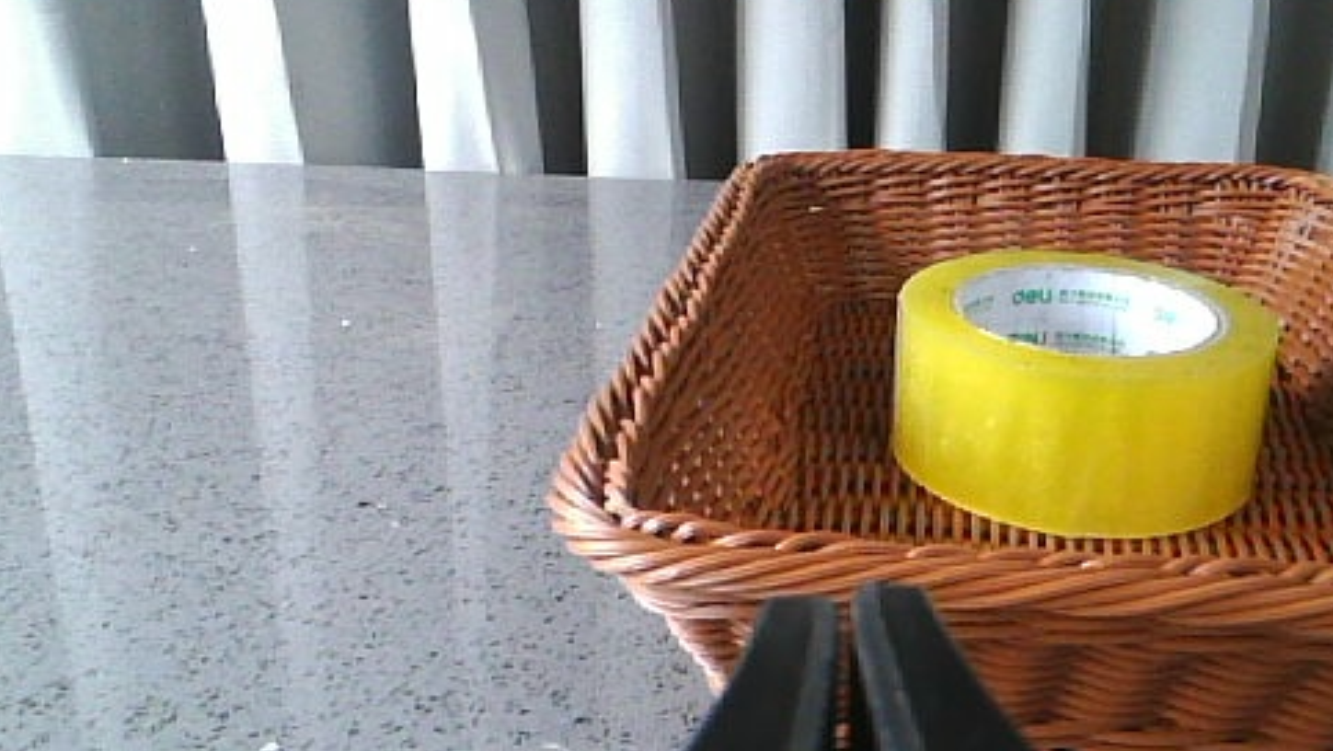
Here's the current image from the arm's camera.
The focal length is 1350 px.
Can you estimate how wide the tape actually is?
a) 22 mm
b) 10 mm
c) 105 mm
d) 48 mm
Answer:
c
